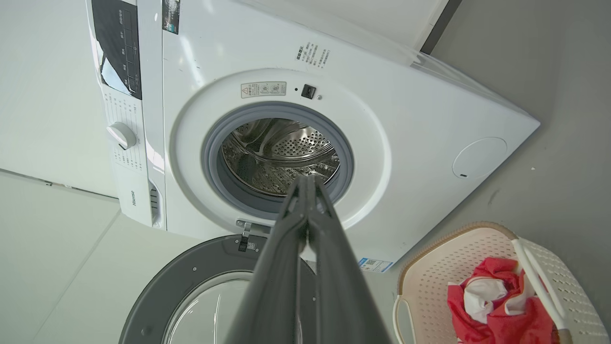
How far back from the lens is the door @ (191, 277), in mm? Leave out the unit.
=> 548
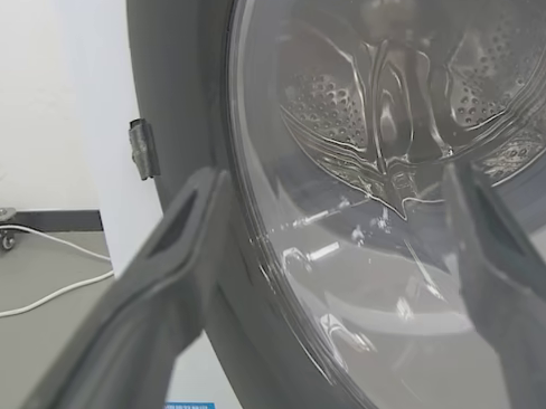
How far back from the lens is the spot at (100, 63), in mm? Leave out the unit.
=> 447
